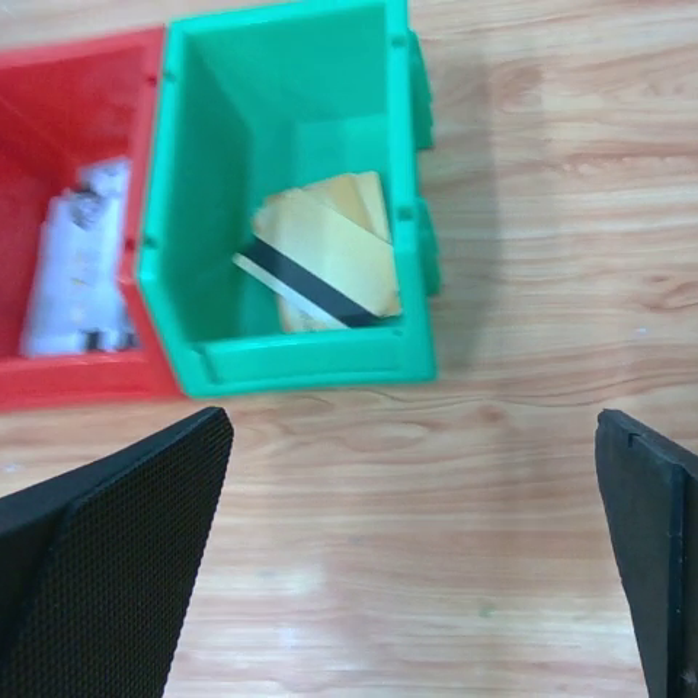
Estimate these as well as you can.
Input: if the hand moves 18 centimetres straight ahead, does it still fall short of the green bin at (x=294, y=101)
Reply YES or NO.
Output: YES
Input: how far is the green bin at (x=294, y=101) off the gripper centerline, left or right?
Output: left by 7.4 centimetres
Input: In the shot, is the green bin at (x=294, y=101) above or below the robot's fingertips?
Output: above
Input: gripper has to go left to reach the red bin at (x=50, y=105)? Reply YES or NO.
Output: YES
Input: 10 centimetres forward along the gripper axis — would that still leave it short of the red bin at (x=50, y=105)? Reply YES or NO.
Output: YES
